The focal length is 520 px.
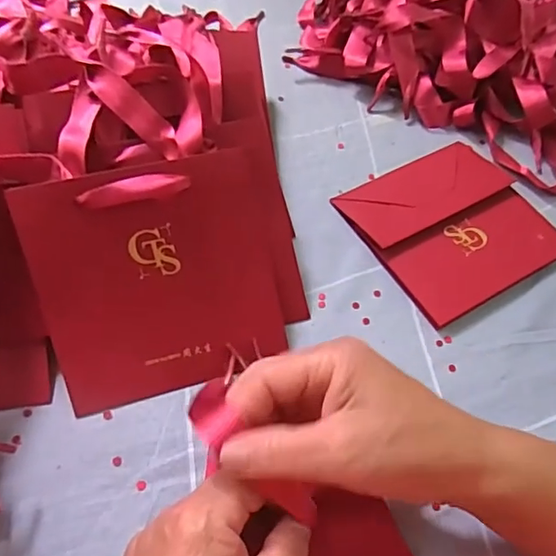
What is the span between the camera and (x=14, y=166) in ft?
1.06

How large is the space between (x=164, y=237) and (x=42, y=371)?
11.4cm

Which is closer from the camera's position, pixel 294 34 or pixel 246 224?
pixel 246 224

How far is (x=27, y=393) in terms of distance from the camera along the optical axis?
32.6cm

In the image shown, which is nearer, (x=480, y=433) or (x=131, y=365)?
(x=480, y=433)

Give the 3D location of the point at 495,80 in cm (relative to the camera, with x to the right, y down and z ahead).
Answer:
(20.1, -18.2, 48.1)

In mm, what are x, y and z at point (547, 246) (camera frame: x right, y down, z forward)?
(211, -24, 397)

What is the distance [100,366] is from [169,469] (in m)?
0.08

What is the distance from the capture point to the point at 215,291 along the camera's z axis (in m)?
0.34

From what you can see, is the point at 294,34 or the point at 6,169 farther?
the point at 294,34

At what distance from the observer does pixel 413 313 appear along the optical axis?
370 millimetres

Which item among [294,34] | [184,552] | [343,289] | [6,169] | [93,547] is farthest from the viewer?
[294,34]

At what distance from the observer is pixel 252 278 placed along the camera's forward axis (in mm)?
338

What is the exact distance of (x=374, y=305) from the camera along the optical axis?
0.37m

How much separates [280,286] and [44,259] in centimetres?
14.2

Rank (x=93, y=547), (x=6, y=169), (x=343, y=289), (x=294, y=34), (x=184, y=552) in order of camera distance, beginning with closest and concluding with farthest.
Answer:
1. (x=184, y=552)
2. (x=93, y=547)
3. (x=6, y=169)
4. (x=343, y=289)
5. (x=294, y=34)

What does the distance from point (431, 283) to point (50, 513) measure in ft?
0.94

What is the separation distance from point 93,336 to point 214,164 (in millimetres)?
128

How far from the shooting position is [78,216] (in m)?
0.31

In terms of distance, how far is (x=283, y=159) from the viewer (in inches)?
17.62

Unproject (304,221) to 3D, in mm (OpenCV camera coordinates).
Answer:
(22, -44, 415)

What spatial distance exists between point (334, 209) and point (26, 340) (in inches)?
9.40

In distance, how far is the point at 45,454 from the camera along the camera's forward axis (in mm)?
313
